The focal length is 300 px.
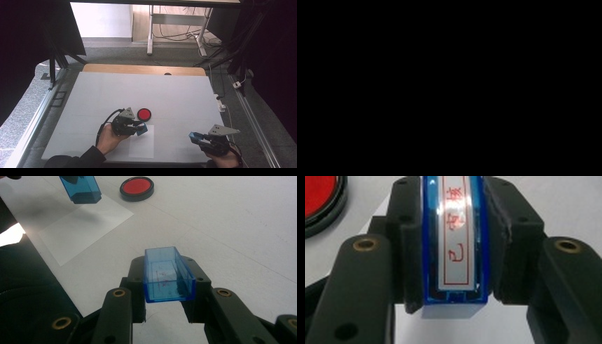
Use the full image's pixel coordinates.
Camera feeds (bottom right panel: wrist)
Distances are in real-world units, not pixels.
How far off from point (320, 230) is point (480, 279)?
0.11 metres

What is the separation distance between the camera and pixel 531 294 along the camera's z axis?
0.309ft

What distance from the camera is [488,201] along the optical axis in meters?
0.10

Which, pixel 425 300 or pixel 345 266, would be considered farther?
pixel 425 300

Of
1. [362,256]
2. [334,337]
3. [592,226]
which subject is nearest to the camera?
[334,337]

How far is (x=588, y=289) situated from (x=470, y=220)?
0.04 meters

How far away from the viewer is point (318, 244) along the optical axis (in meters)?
0.17

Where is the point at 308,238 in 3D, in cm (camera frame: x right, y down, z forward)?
(-8.3, -1.2, 16.4)

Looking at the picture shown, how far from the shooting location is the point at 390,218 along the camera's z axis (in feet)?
0.28

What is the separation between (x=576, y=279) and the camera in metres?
0.07

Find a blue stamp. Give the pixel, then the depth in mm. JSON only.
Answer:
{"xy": [454, 235], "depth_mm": 100}

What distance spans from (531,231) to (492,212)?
1.7 cm

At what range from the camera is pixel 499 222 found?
92 mm

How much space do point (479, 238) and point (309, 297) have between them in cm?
5.5

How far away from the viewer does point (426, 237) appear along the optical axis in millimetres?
99

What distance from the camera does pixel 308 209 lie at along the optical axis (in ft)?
0.52

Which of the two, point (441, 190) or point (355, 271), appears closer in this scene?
point (355, 271)

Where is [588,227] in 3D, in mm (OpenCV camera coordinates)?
(95, -23, 216)
